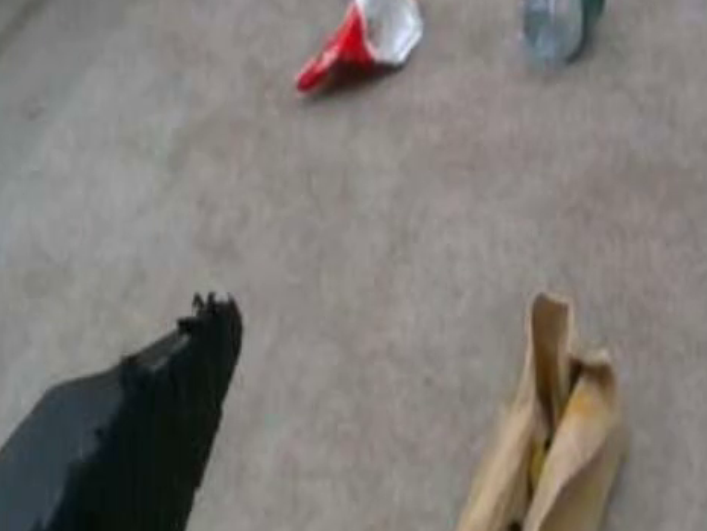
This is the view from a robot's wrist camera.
[INFO] the spot at pixel (x=411, y=295) depth: 0.534 metres
[INFO] more distant of the spot at pixel (x=219, y=186) / the spot at pixel (x=119, y=111): the spot at pixel (x=119, y=111)
[INFO] camera-nearest of the spot at pixel (x=111, y=136) and the spot at pixel (x=510, y=298): the spot at pixel (x=510, y=298)
[INFO] the spot at pixel (x=272, y=305) depth value: 0.572 metres
